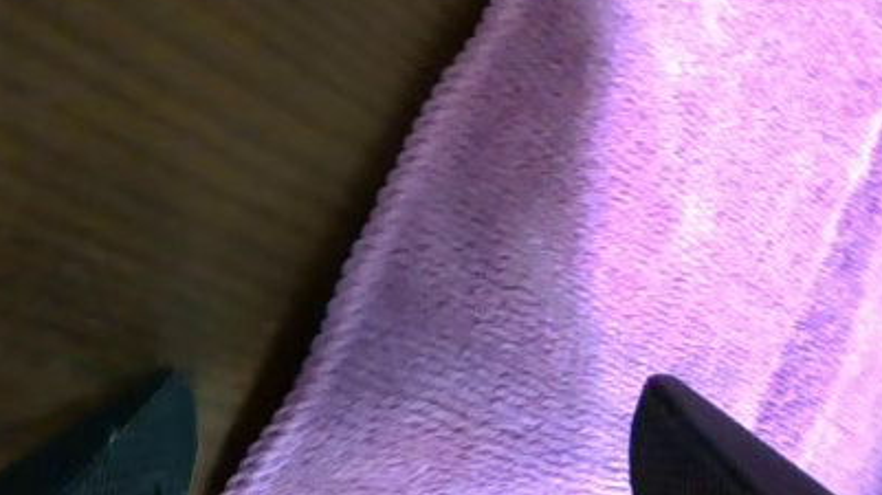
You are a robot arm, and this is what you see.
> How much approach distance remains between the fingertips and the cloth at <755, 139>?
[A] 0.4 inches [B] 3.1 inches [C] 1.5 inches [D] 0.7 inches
[B] 3.1 inches
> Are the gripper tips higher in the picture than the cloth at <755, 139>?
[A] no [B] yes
[A] no
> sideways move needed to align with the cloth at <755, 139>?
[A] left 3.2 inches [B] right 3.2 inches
[B] right 3.2 inches
